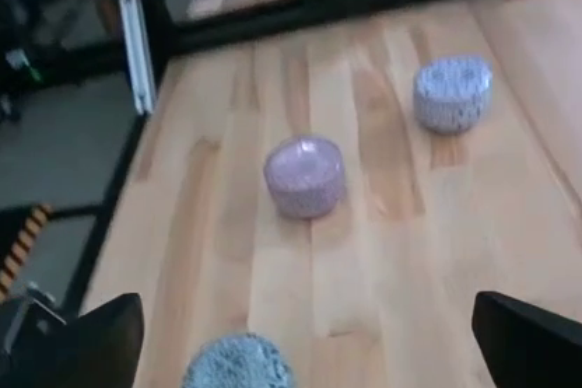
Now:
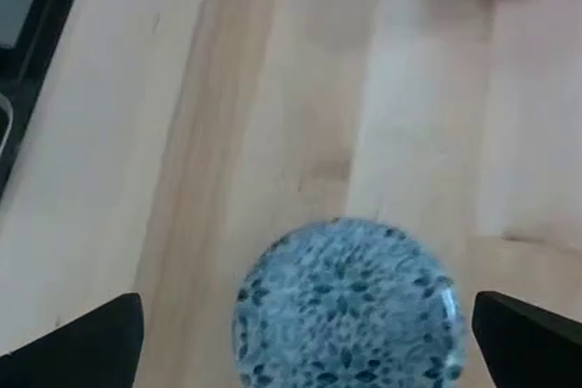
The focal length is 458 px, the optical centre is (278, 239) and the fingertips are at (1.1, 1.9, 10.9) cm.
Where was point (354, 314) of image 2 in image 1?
[234, 374]
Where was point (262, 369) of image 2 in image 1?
out of view
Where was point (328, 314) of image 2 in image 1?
[223, 376]
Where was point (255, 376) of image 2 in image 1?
out of view
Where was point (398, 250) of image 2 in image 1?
[253, 342]
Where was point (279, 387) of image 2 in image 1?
out of view
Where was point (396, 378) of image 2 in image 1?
out of view
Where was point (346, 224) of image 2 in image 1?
[230, 336]
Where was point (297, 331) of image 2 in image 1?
[209, 387]
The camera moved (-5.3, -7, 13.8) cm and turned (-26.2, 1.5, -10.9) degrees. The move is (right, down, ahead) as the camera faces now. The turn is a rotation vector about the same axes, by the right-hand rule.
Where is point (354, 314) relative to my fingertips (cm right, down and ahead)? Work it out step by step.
Match in image 1: (234, 374)
Lens distortion: small
Without the rotation = (234, 374) rotated by (26.2, -1.5, 10.9) degrees = (219, 150)
Shift in y = 150 − 314 = -164 px
Pixels from centre = 150 − 239 = -89 px
Depth = (focal length × move down − pixels from centre × move ahead) / shift = (458 × (-7) − (-89) × 13.8) / (-164) = (-3206 − (-1228.2)) / (-164) = -1977.8 / (-164) = 12.1 cm
Right of the camera = (x − centre x) × depth / focal length = (354 − 278) × 12.1 / 458 = 2.0 cm
Down from the camera = (y − centre y) × depth / focal length = (314 − 239) × 12.1 / 458 = 2.0 cm
Offset = (right, down, depth) − fingertips = (2.0, 2.0, 12.1) − (1.1, 1.9, 10.9) = (0.9, 0.1, 1.2) cm
Between the fingers? maybe
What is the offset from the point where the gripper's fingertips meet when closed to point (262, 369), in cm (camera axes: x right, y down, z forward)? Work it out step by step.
Match in image 1: out of view, so can't triangulate
Depth by eye ≈ 11.8 cm
Right of the camera = (x − centre x) × depth / focal length = (262 − 278) × 11.8 / 458 = -0.4 cm
Down from the camera = (y − centre y) × depth / focal length = (369 − 239) × 11.8 / 458 = 3.3 cm
Offset = (right, down, depth) − fingertips = (-0.4, 3.3, 11.8) − (1.1, 1.9, 10.9) = (-1.5, 1.4, 0.9) cm
Between the fingers? maybe
